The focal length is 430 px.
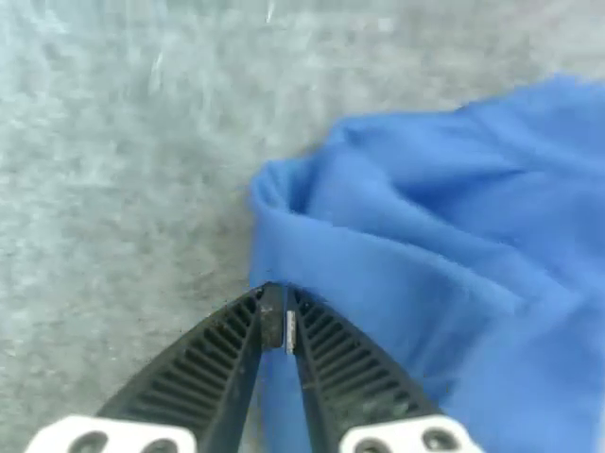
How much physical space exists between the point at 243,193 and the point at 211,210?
0.038 ft

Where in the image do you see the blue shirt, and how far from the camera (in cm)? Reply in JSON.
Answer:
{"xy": [435, 227], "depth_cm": 13.8}

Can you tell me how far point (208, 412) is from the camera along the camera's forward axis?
8.3 centimetres

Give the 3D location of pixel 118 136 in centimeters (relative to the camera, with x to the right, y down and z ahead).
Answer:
(-5.7, -2.7, 12.7)

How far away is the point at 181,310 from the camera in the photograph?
0.456 feet

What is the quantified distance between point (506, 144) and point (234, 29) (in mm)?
92

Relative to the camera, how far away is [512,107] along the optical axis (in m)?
0.140

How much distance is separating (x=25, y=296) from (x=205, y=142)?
72 mm

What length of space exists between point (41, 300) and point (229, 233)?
0.196ft

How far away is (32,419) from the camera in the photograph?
0.136 m

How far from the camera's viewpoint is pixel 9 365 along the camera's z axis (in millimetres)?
132

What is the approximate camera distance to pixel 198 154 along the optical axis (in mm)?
132

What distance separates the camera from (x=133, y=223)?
132 mm

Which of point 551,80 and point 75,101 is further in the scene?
point 551,80

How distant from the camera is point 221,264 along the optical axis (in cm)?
13.9

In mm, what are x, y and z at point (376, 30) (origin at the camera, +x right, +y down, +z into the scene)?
(20, -61, 133)
